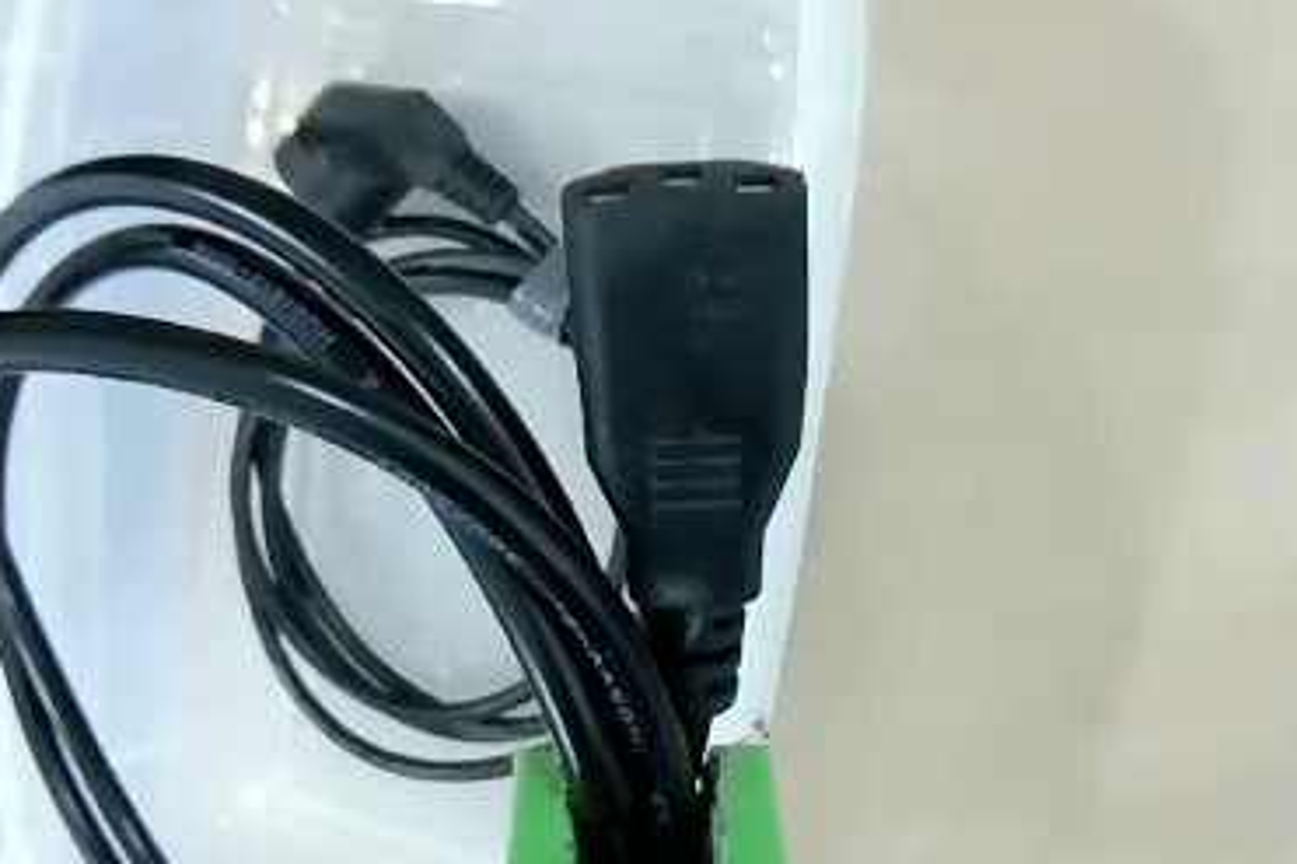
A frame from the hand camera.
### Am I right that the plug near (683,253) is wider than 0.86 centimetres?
Yes.

